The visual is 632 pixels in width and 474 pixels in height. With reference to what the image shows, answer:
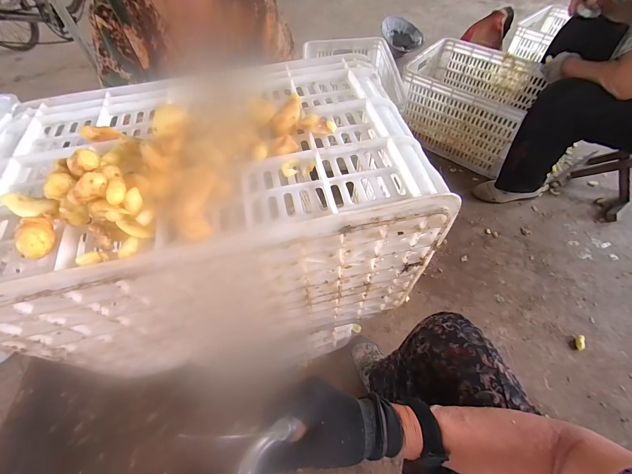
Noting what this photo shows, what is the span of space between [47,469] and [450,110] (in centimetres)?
150.3

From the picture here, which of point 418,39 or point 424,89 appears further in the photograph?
point 418,39

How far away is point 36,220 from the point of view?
0.25 meters

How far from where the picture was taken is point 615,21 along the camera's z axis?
2.642 ft

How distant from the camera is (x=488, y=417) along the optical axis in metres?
0.29

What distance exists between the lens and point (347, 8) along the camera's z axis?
197.6 cm

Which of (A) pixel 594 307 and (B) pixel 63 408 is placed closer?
(B) pixel 63 408

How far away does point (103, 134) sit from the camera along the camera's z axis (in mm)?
317

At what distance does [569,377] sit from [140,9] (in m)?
1.26

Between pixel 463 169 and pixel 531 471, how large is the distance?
1.01 meters

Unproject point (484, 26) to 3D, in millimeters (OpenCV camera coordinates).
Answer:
(696, -871, 1169)

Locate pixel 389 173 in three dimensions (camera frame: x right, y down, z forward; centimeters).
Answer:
(7.8, -6.6, 29.7)

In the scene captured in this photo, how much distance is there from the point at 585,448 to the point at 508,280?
2.233 feet

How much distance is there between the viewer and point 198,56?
624 mm

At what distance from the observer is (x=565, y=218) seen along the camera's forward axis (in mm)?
931

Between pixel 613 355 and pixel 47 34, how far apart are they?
3.09 m

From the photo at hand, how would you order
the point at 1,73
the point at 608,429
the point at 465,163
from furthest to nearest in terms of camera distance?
1. the point at 1,73
2. the point at 465,163
3. the point at 608,429

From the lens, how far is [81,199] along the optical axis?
25.0 cm

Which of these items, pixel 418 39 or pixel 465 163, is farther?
pixel 418 39

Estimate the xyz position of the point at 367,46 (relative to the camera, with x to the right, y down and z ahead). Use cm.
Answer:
(21.3, -78.2, 116.3)

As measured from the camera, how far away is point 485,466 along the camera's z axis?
0.28m

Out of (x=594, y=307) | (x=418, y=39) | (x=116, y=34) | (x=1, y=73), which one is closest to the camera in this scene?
(x=116, y=34)

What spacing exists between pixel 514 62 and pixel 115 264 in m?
1.35
